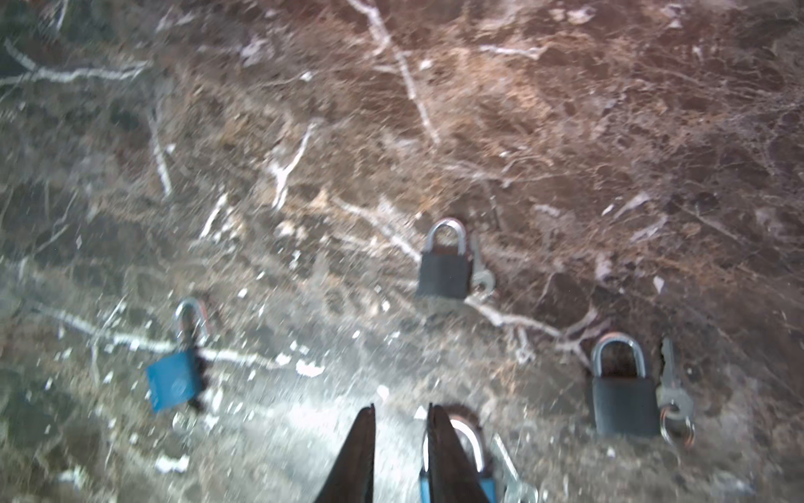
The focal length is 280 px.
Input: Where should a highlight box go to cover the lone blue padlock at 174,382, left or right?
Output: Left
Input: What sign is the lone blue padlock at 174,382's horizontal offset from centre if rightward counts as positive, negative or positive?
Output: Negative
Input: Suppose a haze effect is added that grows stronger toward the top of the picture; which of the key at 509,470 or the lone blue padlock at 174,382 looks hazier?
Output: The lone blue padlock
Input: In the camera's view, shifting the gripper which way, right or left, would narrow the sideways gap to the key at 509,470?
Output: Right
